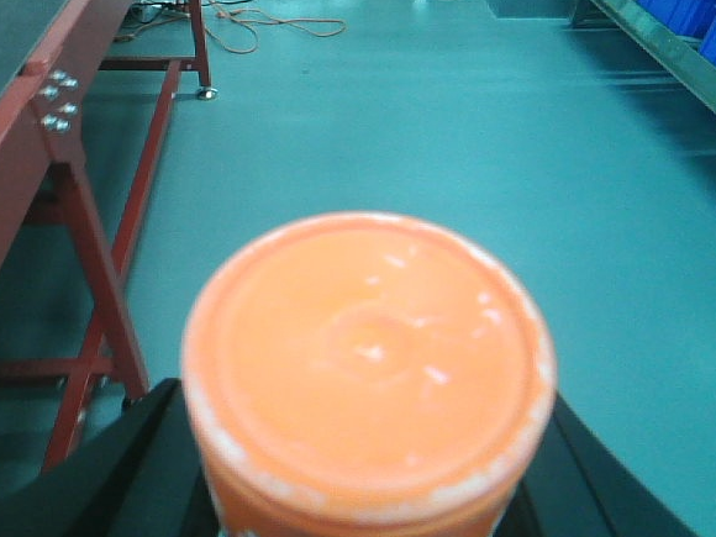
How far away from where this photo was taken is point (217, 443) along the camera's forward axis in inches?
3.11

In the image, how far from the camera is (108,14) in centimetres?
100.0

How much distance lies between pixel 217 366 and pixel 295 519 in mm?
23

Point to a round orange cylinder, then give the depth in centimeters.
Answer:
[370, 357], 8.7 centimeters

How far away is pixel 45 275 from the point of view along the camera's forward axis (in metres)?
1.514

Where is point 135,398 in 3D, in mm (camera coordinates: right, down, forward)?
(-438, 255, 1203)

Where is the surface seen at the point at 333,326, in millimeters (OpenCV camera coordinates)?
(-4, 9, 90)

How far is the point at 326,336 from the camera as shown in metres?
0.089

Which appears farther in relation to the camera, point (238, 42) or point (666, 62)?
point (238, 42)

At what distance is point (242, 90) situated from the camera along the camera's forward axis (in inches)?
88.13

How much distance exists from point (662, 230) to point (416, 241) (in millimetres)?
1904

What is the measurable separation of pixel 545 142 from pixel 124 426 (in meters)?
2.153

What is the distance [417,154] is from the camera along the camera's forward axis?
6.551ft

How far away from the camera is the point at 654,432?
131.2 centimetres

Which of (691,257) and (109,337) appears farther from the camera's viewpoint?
(691,257)

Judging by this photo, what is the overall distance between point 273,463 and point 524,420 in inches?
1.30

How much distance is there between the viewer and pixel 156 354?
4.470ft

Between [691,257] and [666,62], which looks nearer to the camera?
[691,257]
